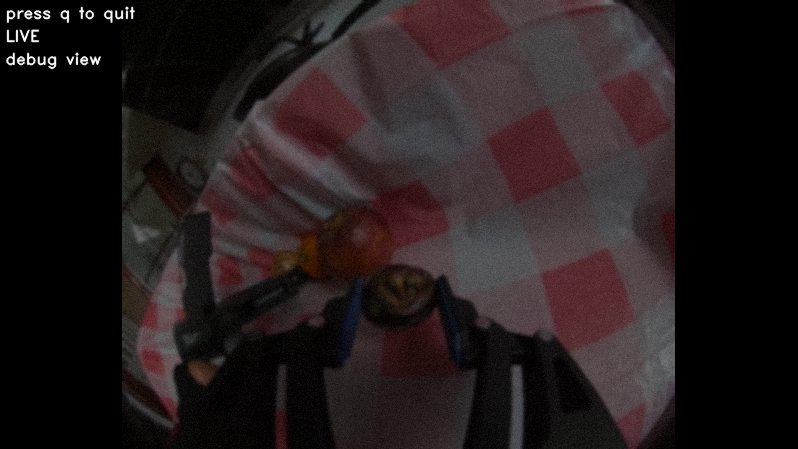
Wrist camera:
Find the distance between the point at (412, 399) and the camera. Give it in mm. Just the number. 99
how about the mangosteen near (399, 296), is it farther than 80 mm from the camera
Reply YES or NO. YES
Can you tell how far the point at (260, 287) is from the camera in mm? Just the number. 138
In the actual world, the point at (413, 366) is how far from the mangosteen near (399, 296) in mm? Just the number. 57
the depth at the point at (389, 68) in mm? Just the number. 101
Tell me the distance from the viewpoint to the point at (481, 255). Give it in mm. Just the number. 146
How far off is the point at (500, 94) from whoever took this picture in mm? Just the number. 103
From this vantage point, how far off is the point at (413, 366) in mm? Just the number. 115
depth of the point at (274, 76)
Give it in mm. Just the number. 276
